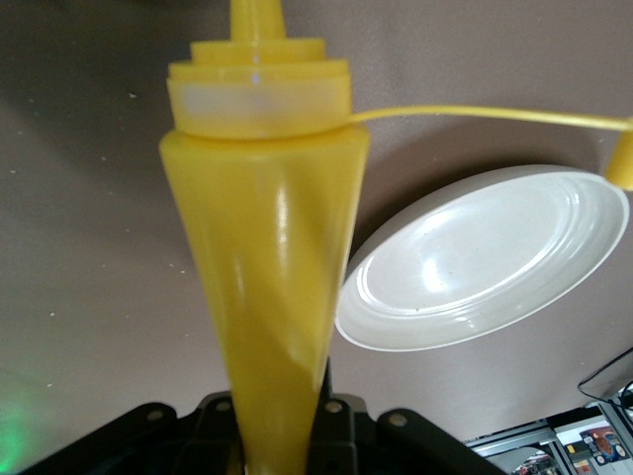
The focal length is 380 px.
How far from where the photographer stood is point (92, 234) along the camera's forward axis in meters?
0.197

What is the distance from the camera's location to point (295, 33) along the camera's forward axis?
0.143 metres

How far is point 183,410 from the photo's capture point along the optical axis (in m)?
0.410

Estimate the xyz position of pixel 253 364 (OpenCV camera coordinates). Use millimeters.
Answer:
(-15, 29, 89)

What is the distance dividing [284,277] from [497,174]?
6.24 inches

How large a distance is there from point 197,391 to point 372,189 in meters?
0.289

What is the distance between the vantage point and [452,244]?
26.0 centimetres

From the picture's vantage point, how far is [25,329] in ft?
0.805

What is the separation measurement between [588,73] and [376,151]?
10.8 cm

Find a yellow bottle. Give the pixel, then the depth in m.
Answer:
(262,297), 0.078 m

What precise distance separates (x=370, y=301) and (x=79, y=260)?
0.631ft

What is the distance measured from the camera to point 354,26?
0.145 metres

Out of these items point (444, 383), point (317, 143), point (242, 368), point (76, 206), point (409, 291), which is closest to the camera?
point (317, 143)

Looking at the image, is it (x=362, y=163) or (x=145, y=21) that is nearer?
(x=362, y=163)

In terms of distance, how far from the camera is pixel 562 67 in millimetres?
177

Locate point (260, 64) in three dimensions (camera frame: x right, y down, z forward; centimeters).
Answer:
(-1.0, -3.0, 6.5)

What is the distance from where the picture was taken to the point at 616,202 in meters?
0.224

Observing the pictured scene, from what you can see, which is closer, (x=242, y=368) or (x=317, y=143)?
(x=317, y=143)
